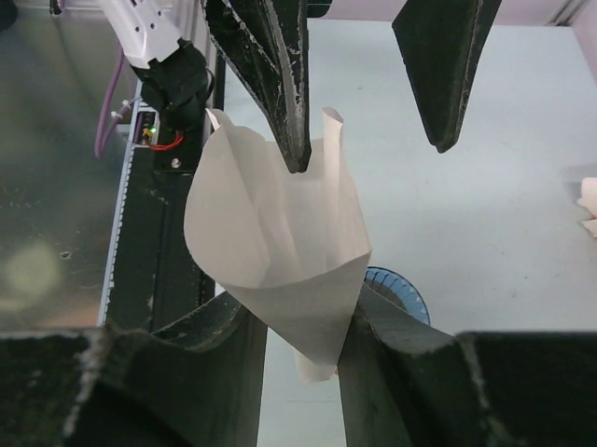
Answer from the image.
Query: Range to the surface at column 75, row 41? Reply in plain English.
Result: I'd say 65.4 centimeters.
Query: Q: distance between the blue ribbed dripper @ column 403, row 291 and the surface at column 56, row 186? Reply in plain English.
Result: Straight line: 52.4 centimeters.
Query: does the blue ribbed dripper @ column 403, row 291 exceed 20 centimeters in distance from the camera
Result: yes
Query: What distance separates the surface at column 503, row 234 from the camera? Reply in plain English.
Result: Estimated at 56.5 centimeters.
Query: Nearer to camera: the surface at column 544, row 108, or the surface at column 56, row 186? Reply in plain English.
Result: It looks like the surface at column 56, row 186 is nearer.
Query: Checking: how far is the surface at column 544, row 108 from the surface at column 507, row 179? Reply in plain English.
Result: ~18.6 centimeters
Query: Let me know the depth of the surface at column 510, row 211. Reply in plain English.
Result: It's 58.0 centimeters away.
